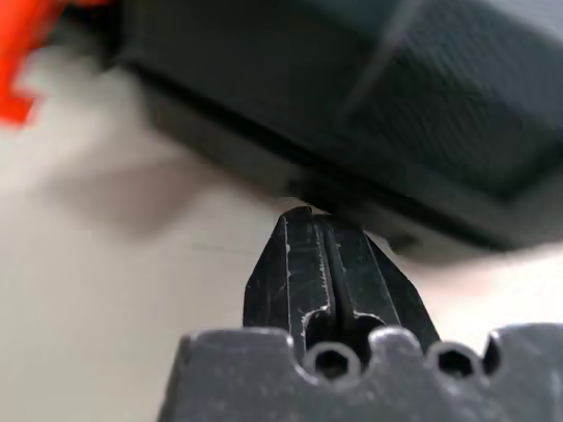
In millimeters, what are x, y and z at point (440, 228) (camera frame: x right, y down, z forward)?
(28, 3, 72)

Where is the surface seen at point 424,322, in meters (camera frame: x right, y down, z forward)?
(0.021, 0.016, 0.061)

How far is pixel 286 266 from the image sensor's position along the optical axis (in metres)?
0.068

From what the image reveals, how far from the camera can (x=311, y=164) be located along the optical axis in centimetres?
7.0

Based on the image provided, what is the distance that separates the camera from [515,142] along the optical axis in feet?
0.194

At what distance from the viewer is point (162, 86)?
0.229 feet

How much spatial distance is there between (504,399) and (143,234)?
0.257 feet

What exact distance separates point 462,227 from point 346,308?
2.6 centimetres

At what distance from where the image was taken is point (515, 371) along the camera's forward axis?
0.162 feet

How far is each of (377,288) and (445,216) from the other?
18mm

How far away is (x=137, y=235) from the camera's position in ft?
0.318

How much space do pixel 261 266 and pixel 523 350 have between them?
0.129 feet

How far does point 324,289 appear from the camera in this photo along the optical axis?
0.208ft

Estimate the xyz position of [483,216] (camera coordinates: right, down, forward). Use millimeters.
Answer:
(33, 1, 68)

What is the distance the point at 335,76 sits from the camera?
6.1cm

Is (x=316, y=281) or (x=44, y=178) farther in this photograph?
(x=44, y=178)

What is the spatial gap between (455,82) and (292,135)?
0.025 m

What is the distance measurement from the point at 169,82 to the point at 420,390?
5.8cm

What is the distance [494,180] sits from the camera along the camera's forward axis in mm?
64

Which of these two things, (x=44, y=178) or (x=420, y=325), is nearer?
(x=420, y=325)
